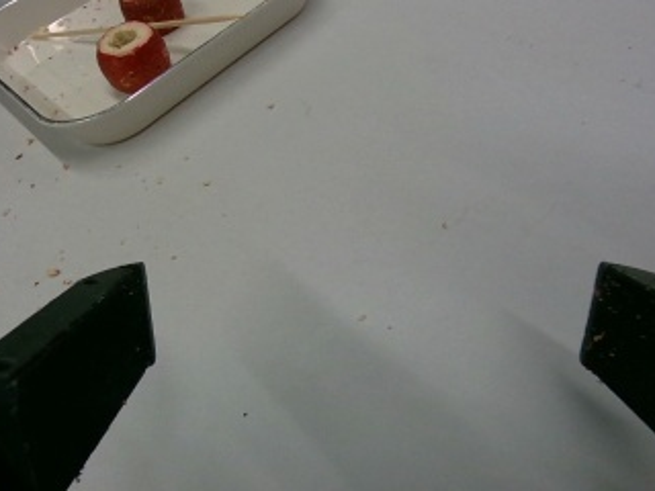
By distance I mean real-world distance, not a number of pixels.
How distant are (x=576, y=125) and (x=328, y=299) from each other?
10.1cm

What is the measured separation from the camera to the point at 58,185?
0.18 meters

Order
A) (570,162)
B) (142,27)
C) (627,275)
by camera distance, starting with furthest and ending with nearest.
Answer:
(142,27) → (570,162) → (627,275)

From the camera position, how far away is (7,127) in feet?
0.69

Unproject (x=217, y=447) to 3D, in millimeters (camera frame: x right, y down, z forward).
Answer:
(-27, 50, 111)

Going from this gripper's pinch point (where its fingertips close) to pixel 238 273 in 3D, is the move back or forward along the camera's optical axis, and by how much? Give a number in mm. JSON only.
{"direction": "forward", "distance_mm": 27}

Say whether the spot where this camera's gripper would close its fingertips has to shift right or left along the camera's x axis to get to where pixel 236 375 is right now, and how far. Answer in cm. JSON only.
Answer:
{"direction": "left", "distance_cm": 3.3}

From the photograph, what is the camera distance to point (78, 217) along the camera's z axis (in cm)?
16.7

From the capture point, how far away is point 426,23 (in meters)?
0.20

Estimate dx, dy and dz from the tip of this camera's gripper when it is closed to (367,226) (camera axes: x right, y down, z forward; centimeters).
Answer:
(0.4, -1.3, 2.8)

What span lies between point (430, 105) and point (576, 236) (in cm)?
7.2

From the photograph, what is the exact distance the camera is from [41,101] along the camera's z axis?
213 millimetres

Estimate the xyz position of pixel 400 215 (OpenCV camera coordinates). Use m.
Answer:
(0.023, -0.009, 0.140)

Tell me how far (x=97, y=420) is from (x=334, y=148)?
0.12m

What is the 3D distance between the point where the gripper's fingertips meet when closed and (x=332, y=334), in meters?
0.02

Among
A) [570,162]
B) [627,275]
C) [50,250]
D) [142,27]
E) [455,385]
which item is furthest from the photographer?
[142,27]

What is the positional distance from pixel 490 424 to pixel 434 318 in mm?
29

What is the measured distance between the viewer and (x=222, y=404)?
0.383 feet

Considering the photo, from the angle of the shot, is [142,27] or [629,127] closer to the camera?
[629,127]

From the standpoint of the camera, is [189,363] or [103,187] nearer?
[189,363]

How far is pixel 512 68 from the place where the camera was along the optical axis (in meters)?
0.17

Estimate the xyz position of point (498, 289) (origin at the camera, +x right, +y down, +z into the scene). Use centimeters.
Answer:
(4.6, 1.2, 12.1)

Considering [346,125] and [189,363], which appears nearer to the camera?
[189,363]

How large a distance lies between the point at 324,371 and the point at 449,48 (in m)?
0.14

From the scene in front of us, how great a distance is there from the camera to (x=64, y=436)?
0.06 metres

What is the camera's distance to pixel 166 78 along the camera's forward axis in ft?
0.58

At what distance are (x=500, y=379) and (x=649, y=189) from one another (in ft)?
0.24
